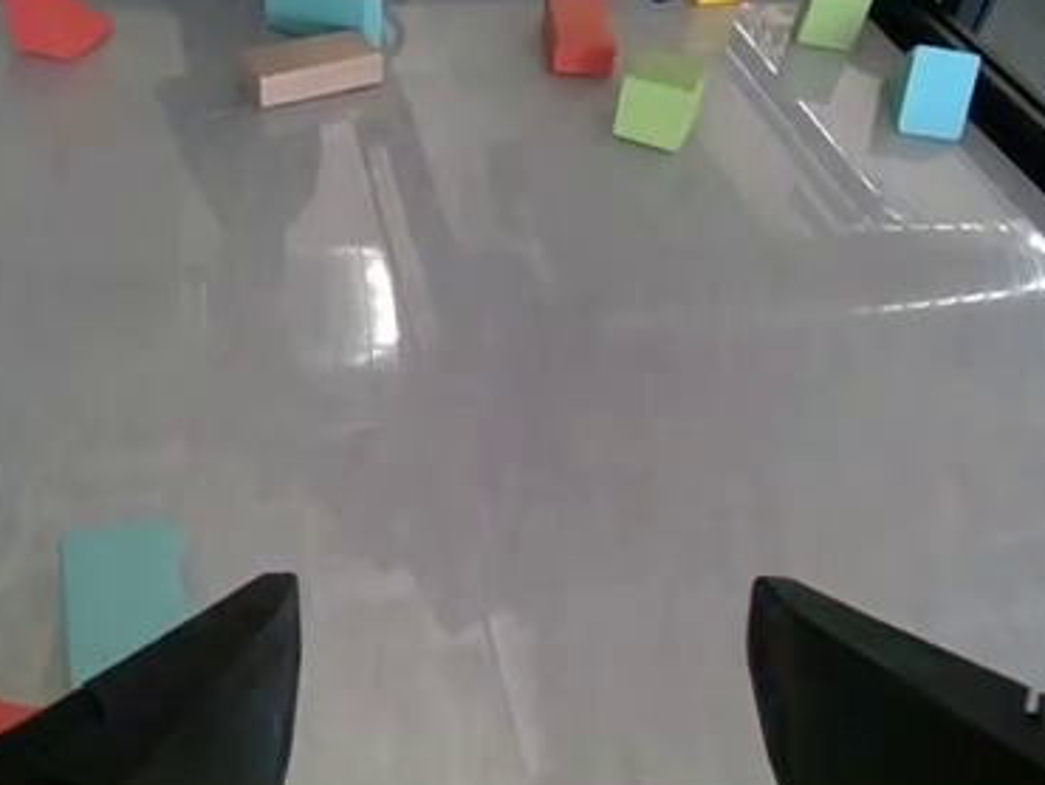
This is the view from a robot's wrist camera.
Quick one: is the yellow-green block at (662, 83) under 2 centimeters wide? No
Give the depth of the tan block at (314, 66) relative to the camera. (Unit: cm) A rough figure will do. 42 centimeters
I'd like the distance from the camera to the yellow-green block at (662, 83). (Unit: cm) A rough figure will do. 40 centimeters
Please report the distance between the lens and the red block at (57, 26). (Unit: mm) 426 millimeters
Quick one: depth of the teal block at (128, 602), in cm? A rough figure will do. 24 centimeters
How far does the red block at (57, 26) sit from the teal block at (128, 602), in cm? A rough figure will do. 32 centimeters
